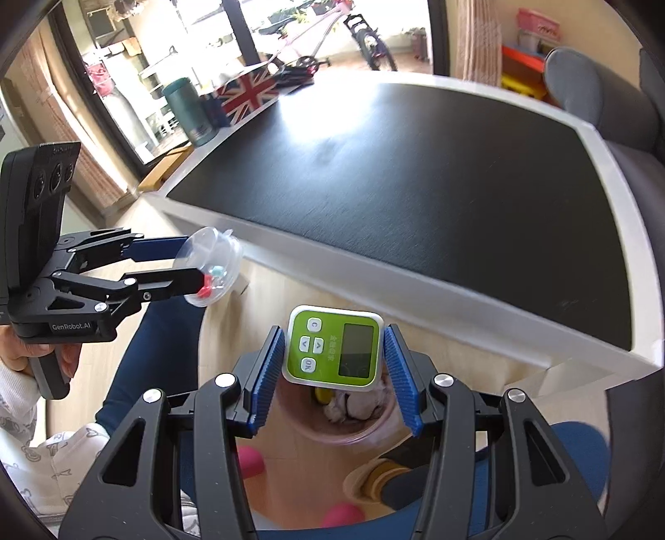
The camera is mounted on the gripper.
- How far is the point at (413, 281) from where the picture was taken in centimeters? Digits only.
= 19.1
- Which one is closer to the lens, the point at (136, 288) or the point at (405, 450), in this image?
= point at (136, 288)
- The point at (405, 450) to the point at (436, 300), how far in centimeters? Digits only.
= 39.1
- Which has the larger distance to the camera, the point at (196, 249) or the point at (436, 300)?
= point at (436, 300)
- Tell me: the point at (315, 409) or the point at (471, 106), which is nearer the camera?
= point at (471, 106)
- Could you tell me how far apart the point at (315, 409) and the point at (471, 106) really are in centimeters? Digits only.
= 67.7
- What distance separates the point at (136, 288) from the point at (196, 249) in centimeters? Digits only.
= 5.9
